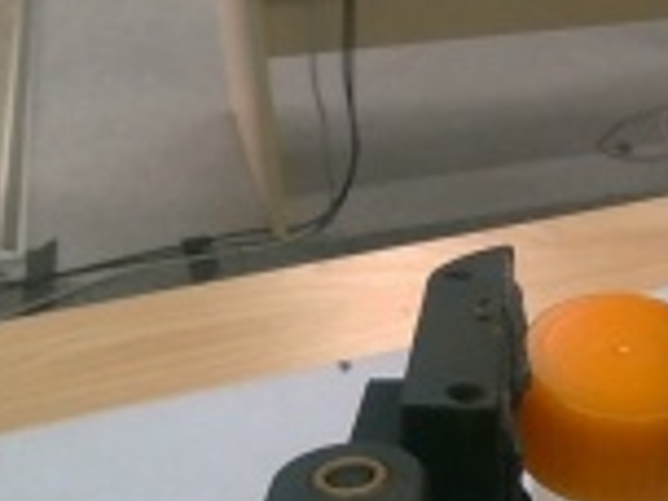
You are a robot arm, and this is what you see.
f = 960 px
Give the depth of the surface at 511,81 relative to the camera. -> Its depth is about 225.7 centimeters.
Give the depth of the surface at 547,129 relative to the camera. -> Its depth is about 203.1 centimeters.
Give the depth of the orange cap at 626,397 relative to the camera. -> Its depth is about 8.7 centimeters.
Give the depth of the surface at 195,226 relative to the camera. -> Its depth is about 179.7 centimeters.
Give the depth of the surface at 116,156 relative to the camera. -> Its depth is about 205.2 centimeters.
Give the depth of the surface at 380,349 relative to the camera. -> Its depth is about 42.5 centimeters.
